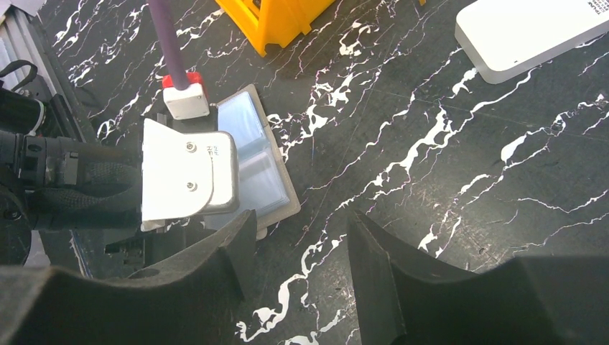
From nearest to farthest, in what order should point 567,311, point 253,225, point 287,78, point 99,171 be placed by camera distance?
point 567,311 → point 253,225 → point 99,171 → point 287,78

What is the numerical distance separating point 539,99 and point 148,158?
11.45 inches

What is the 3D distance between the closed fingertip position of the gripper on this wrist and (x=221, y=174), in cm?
4.5

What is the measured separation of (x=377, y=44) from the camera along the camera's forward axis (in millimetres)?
315

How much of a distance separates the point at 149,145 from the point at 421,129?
0.224 metres

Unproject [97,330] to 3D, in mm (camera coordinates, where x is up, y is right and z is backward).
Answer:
(-20, -27, -40)

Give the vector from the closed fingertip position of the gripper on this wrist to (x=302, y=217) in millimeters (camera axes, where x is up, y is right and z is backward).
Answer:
(-21, 0, -154)

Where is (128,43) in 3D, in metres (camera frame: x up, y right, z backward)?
(0.200, -0.267, -0.468)

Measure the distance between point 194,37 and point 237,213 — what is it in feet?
0.850

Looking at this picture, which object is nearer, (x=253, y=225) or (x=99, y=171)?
(x=253, y=225)

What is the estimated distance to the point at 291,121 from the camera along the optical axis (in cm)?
33.2

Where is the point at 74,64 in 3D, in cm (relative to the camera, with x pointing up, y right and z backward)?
(18.5, -38.3, -51.0)

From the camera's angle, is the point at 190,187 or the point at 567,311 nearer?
the point at 567,311

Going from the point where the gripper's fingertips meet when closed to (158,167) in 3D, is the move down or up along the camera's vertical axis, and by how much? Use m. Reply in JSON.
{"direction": "up", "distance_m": 0.023}

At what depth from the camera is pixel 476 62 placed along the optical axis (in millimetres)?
268

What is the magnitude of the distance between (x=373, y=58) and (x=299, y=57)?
84mm

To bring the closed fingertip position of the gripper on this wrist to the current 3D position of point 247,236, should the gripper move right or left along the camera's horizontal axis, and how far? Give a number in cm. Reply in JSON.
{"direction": "left", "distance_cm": 2.1}

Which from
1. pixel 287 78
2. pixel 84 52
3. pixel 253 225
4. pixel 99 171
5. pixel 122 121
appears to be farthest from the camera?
pixel 84 52

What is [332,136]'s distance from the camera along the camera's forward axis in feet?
1.020

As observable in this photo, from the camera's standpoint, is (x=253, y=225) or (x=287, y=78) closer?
(x=253, y=225)

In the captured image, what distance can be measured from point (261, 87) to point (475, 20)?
21.9cm

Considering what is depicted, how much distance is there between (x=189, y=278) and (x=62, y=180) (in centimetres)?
15.8

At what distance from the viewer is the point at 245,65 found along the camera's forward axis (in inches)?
14.66

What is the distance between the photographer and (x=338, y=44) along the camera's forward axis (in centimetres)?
33.2

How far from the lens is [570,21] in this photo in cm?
23.5

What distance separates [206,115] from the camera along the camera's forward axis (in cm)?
16.1

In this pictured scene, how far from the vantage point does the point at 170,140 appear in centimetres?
15.4
